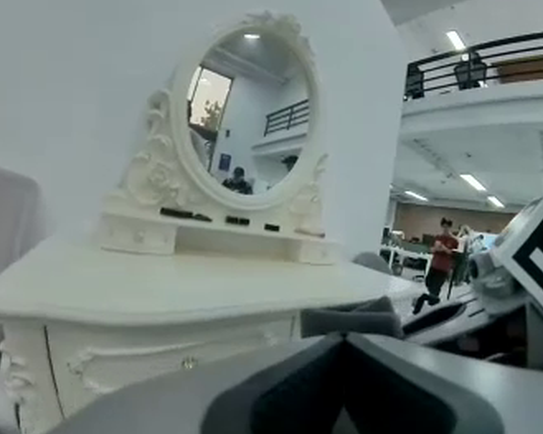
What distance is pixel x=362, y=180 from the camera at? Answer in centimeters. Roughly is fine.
106 centimeters
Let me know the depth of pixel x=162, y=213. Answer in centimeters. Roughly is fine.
66 centimeters
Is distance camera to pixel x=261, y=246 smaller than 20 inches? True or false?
false
